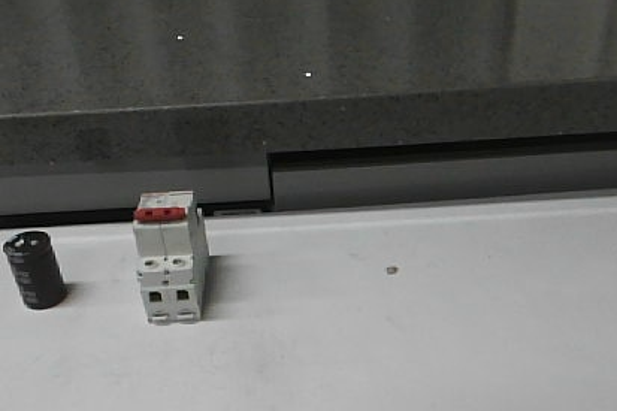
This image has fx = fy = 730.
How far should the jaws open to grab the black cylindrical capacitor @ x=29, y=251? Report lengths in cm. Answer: Approximately 2.8 cm
